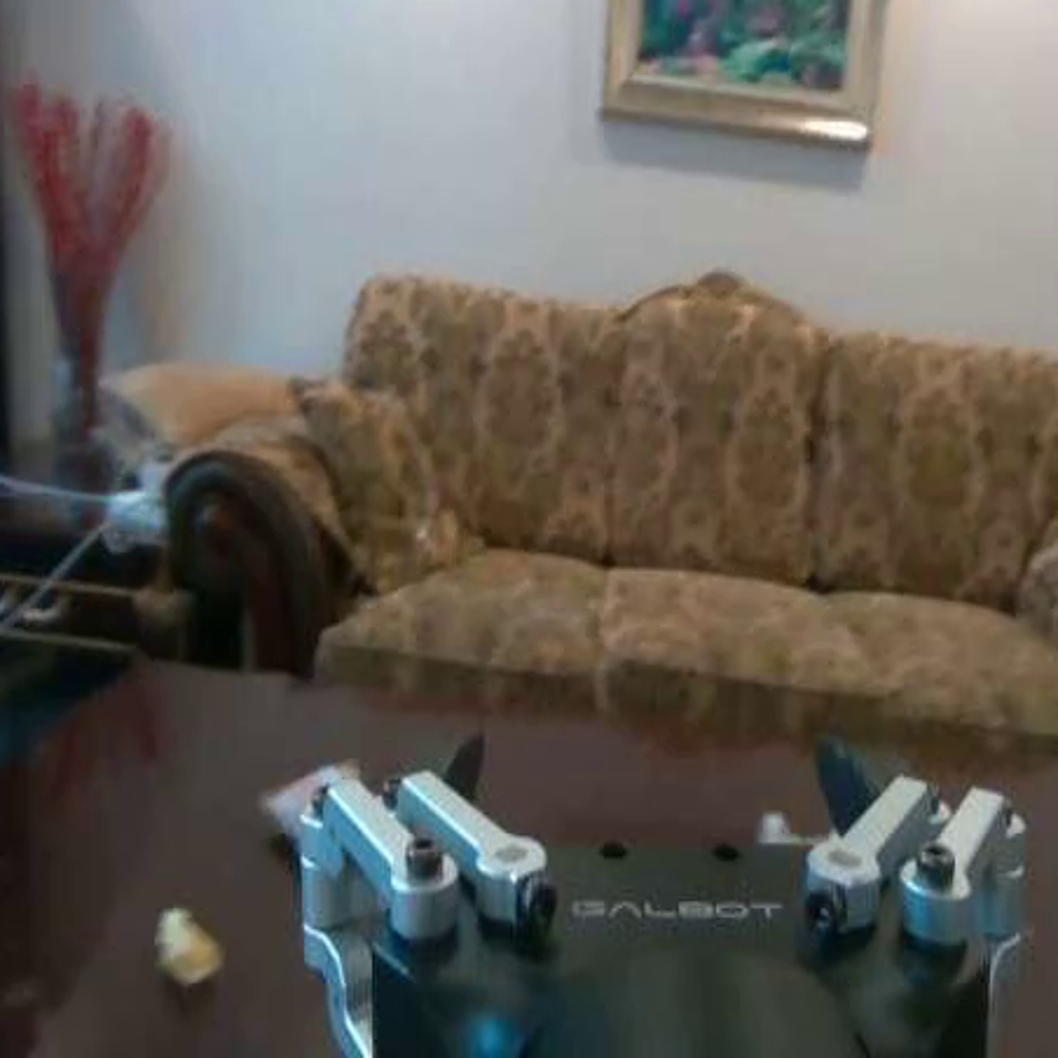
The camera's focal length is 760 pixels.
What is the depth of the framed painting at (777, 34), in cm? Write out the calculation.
Physical size ≈ 76.0 cm
Opposite edges: (611, 25), (879, 40)
Apparent size = √((879 − 611)² + (40 − 25)²) = 268 px
Distance = focal length × physical size ÷ apparent size = 760 × 76.0 ÷ 268 = 215.5 cm
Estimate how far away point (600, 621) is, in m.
1.555
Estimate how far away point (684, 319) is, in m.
2.033
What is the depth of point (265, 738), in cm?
87.3
